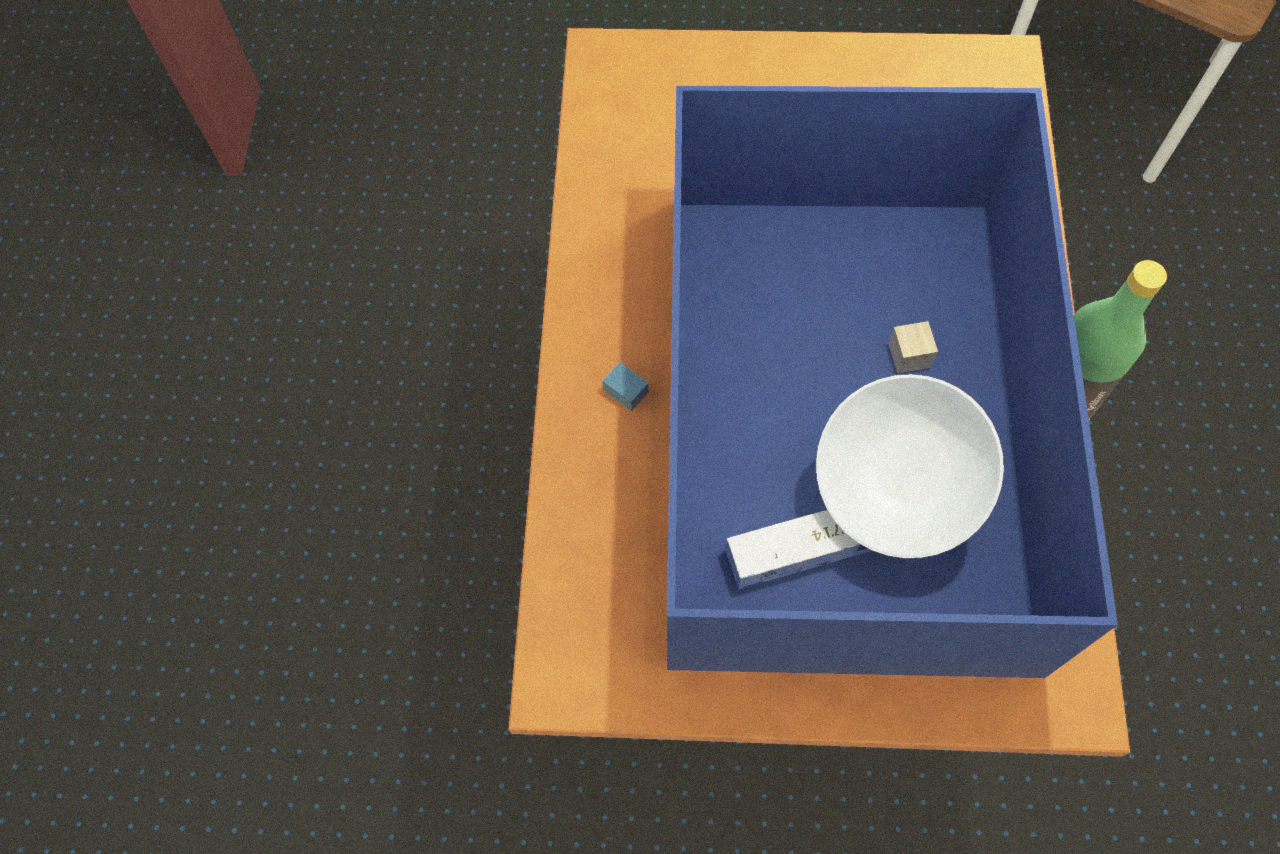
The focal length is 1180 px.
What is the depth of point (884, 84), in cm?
157.0
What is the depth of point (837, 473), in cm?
127.1
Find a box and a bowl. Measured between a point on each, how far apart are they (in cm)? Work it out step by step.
Box: pixel (789, 548), depth ≈ 126.3 cm
Bowl: pixel (909, 466), depth ≈ 127.4 cm
Gap across the image ≈ 15.8 cm
Depth gap = 127.4 - 126.3 = 1.1 cm
Straight-line distance = √(gap across the image² + depth gap²) = √(15.8² + 1.1²) = 15.8 cm
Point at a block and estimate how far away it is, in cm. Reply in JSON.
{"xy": [625, 386], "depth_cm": 136.6}
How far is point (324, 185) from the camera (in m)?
2.615
